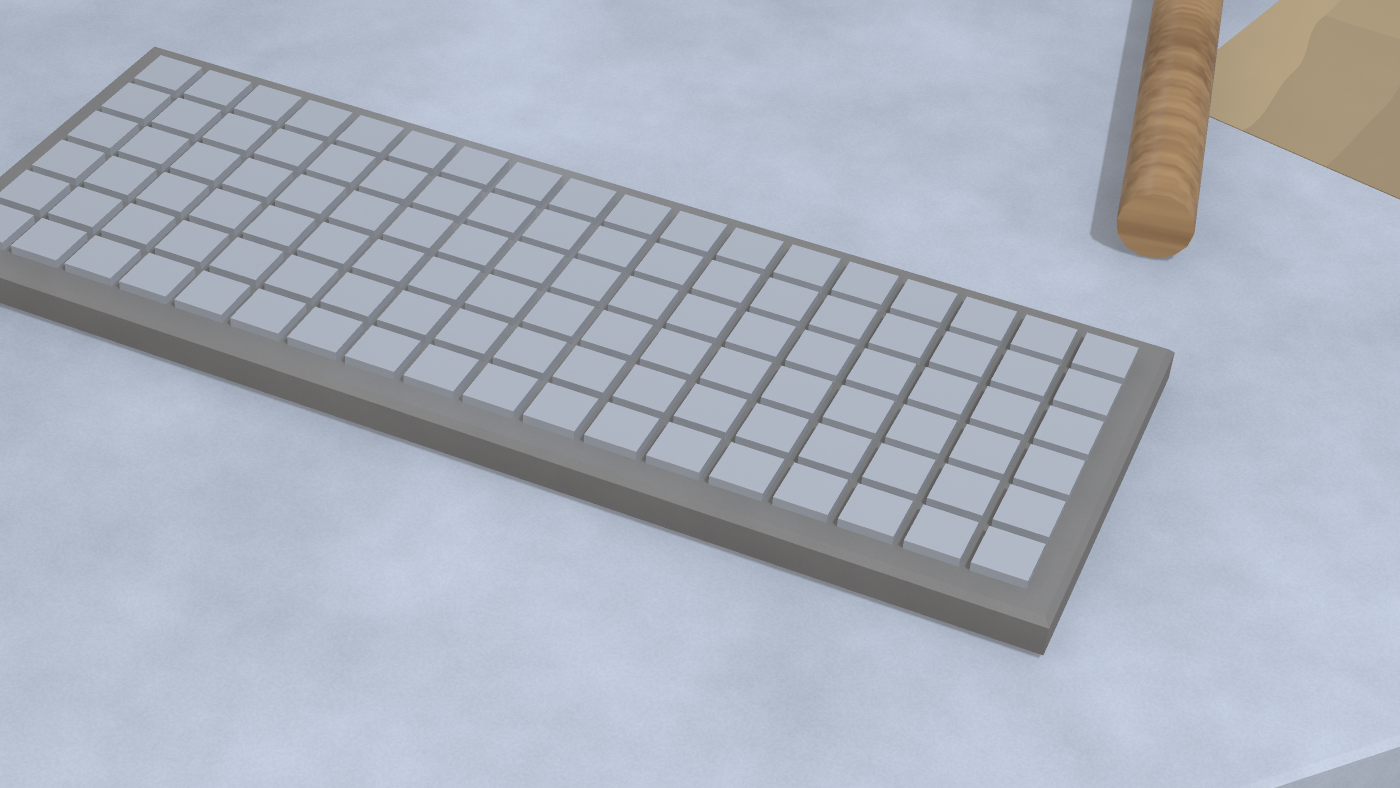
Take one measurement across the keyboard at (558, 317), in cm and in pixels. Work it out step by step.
Physical span ≈ 35.7 cm
Edges: (41, 142), (1111, 504)
Apparent span = √((1111 - 41)² + (504 - 142)²) = 1130 px
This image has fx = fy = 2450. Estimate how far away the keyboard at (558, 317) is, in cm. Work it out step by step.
Distance from the camera = focal length · physical span / apparent span = 2450 · 35.7 / 1130 = 77.4 cm
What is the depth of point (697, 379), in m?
0.710
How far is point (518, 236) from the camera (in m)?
0.759
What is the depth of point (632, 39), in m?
0.877
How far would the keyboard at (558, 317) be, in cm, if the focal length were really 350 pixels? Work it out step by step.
Distance from the camera = focal length · physical span / apparent span = 350 · 35.7 / 1130 = 11.1 cm
